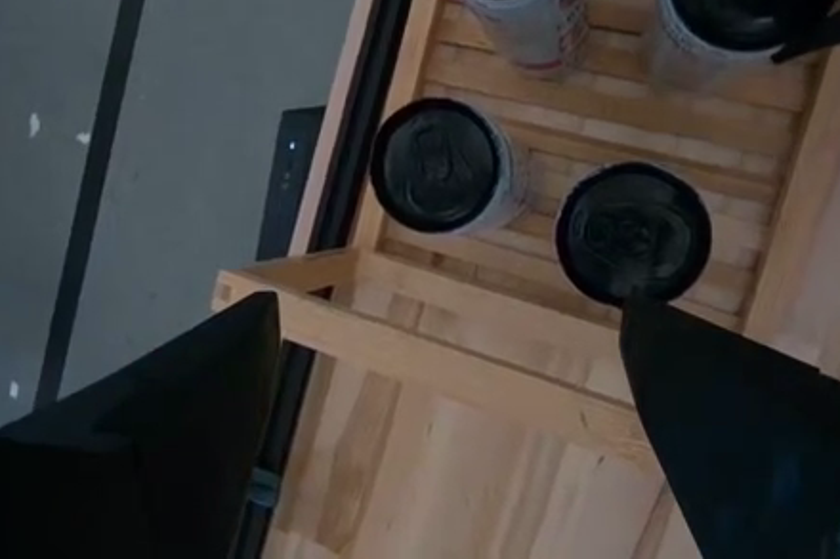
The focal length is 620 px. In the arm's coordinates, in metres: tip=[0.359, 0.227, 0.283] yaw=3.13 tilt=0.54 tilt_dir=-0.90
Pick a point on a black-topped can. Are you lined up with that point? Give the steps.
Black-topped can: pixel (632, 226)
Where the gripper would land: (595, 278)
Gap right in the image ≈ 0.026 m
Gap up in the image ≈ 0.024 m
Image right, in the arm's axes = (cos(yaw), sin(yaw)) = (cos(3.13), sin(3.13)) = (-1.000, 0.012)
Image up, in the arm's axes = (-sin(yaw), cos(yaw)) = (-0.012, -1.000)
Move = gap right × image right + gap up × image up = 0.026 × (-1.000, 0.012) + 0.024 × (-0.012, -1.000) = (-0.026, -0.024) m
Goal = tip + move = (0.359, 0.227) + (-0.026, -0.024) = (0.333, 0.203) m
Length of the move = √((-0.026)² + (-0.024)²) = 0.035 m
Lined up (within 0.02 m)? 0.035 ≥ 0.02, so no
